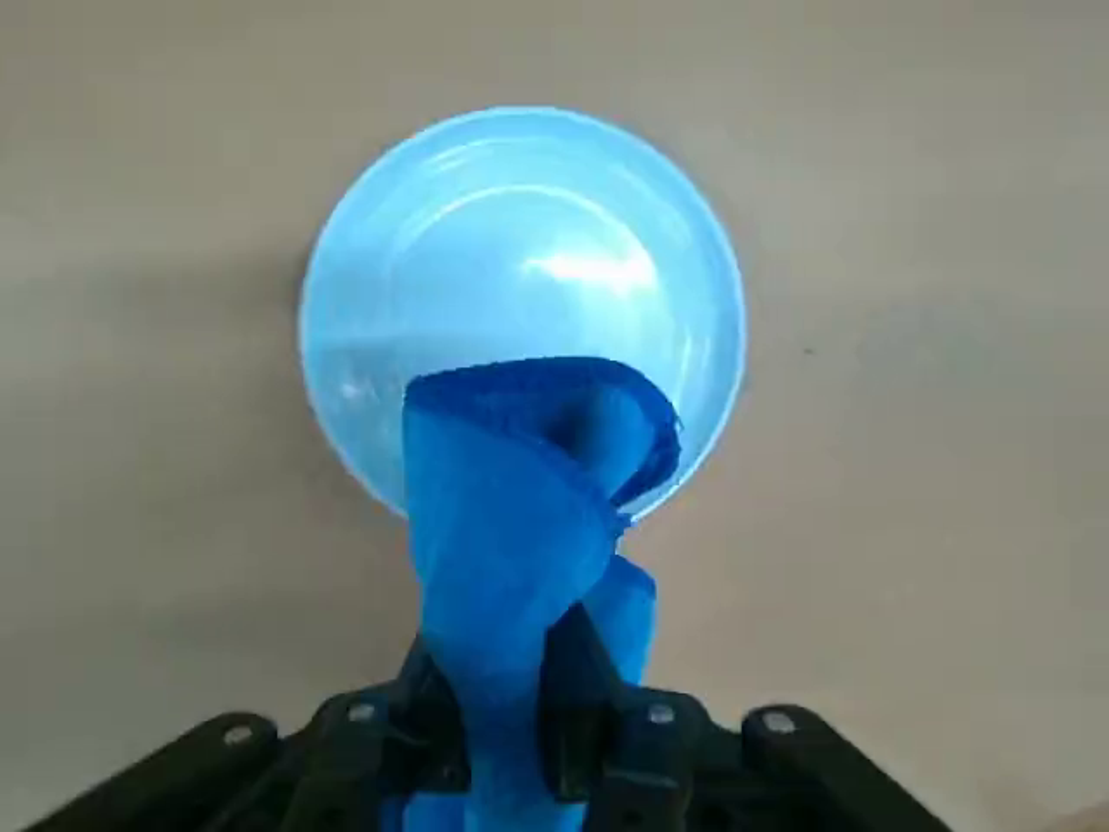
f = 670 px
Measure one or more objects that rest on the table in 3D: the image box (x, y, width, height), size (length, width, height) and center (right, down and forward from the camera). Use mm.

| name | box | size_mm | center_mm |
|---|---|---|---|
| light blue plate | [300, 107, 445, 410] | [195, 171, 22] | [-11, -45, 309] |

